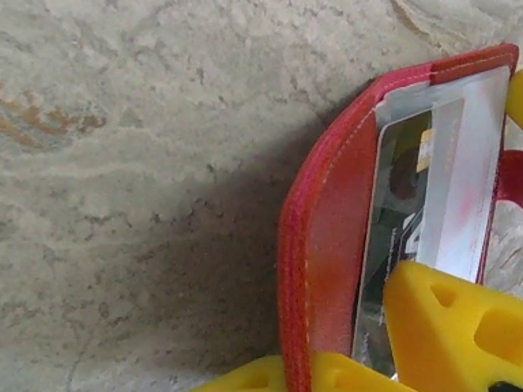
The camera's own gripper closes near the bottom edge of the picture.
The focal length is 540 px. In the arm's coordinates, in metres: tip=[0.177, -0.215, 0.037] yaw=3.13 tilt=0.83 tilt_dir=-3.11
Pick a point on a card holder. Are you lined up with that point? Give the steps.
Card holder: pixel (326, 247)
Going straight down, the gripper lands at: (196, 317)
Offset right in the image ~ 0.020 m
Offset up in the image ~ 0.015 m
Image right, in the arm's axes = (cos(yaw), sin(yaw)) = (cos(3.13), sin(3.13)) = (-1.000, 0.012)
Image up, in the arm's axes = (-sin(yaw), cos(yaw)) = (-0.012, -1.000)
Move = offset right * image right + offset up * image up = 0.020 * (-1.000, 0.012) + 0.015 * (-0.012, -1.000) = (-0.020, -0.015) m
Target = tip + move = (0.177, -0.215) + (-0.020, -0.015) = (0.157, -0.230) m
Length of the move = sqrt((-0.020)**2 + (-0.015)**2) = 0.025 m
Lined up (within 0.02 m)? 0.025 >= 0.02, so no
